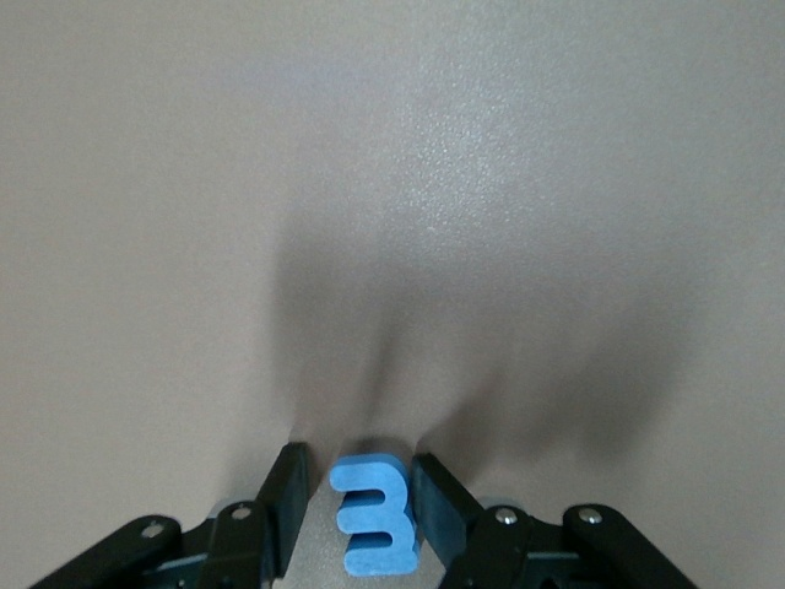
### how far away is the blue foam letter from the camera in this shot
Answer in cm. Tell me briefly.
Estimated at 14 cm.

